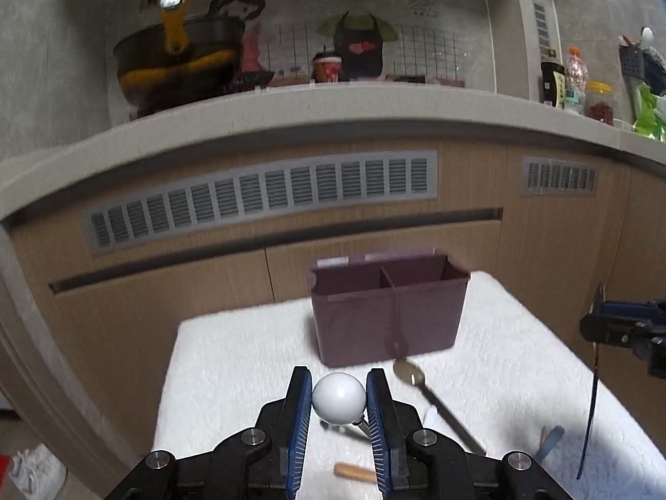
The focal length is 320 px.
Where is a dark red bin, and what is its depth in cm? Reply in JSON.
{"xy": [388, 305], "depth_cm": 34.1}
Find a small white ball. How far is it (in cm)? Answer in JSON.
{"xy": [339, 398], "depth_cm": 11.0}
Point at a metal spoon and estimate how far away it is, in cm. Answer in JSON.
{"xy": [405, 370], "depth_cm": 36.6}
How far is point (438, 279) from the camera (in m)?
0.417
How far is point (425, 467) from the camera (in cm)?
6.6
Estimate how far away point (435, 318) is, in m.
0.363
